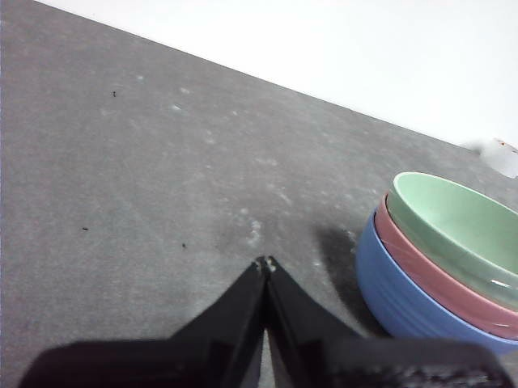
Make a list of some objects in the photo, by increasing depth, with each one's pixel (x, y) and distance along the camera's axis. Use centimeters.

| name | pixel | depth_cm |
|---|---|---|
| pink bowl | [485, 314] | 23.8 |
| blue bowl | [399, 305] | 26.3 |
| green bowl | [469, 234] | 35.4 |
| white object | [502, 157] | 99.1 |

